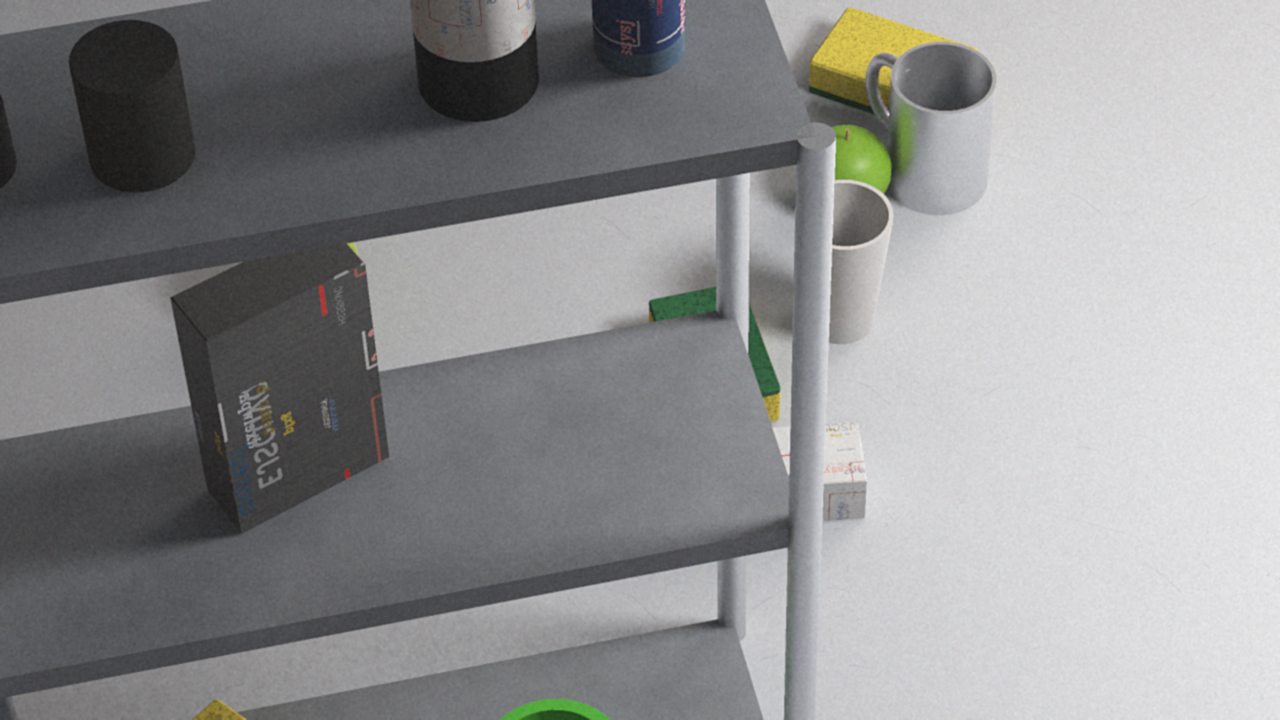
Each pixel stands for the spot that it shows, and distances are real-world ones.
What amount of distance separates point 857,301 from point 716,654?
0.30 metres

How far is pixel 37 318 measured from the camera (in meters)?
2.32

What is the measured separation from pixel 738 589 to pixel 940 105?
49.3 cm

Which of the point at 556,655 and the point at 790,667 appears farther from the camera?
the point at 556,655

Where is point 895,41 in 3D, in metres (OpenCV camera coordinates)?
(0.197, -0.245, 2.445)

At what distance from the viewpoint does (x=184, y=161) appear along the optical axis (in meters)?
1.53

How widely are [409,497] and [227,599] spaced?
0.392 feet

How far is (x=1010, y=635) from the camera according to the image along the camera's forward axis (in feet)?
6.91

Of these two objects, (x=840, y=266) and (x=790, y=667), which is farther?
(x=840, y=266)

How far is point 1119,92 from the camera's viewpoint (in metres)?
2.45

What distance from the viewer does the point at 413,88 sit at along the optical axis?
5.144 feet

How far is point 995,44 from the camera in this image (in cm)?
248.9

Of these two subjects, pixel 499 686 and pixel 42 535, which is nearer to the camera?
pixel 42 535

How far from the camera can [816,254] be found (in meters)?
1.59

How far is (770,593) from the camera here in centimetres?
213.5

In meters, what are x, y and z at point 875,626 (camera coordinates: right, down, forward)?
(0.157, 0.178, 2.115)

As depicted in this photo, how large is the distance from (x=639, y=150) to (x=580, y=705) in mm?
588
